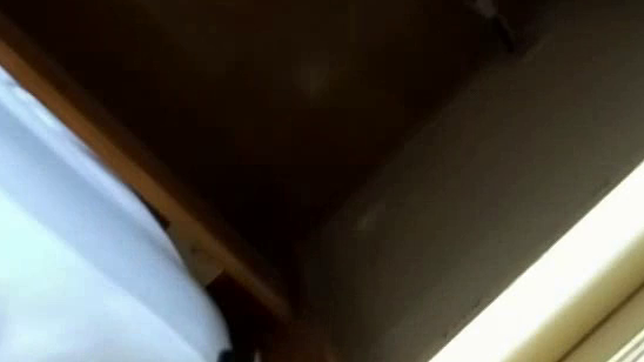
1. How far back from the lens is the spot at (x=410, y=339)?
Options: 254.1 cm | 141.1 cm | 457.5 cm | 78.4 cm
78.4 cm
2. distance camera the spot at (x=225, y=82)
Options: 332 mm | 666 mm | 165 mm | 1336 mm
1336 mm
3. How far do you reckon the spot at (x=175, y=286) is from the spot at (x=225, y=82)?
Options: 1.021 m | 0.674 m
0.674 m
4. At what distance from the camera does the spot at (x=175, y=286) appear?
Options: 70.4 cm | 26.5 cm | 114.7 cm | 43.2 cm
70.4 cm
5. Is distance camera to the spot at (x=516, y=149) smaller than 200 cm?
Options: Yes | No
Yes
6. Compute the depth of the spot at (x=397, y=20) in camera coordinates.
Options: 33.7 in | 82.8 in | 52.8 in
52.8 in
